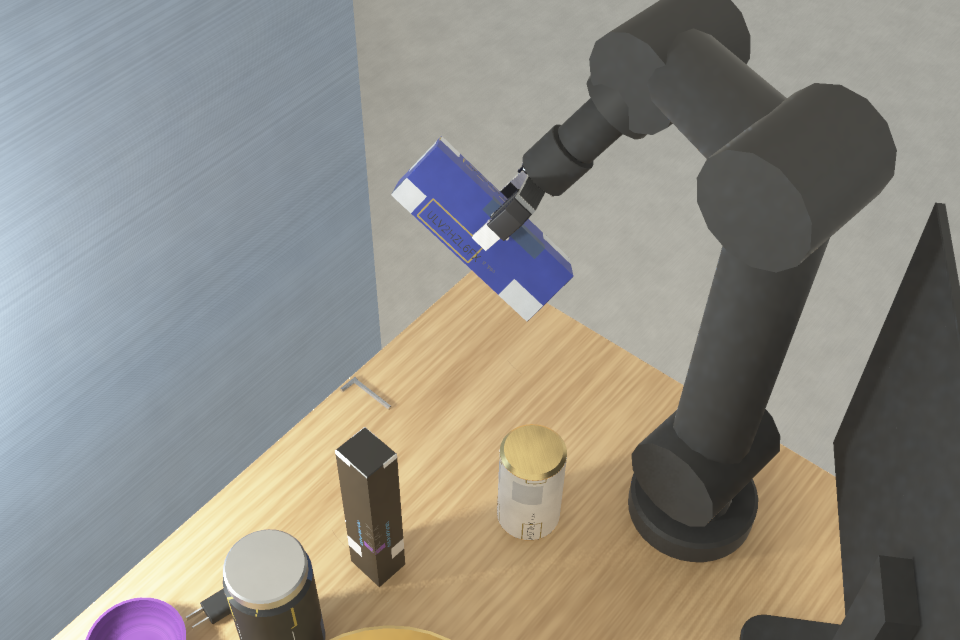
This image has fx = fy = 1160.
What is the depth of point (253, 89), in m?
1.27
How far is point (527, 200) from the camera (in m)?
1.11
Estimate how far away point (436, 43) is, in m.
2.85
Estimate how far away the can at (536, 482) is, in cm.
114.2
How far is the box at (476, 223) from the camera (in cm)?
117.8
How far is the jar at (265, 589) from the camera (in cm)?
99.2
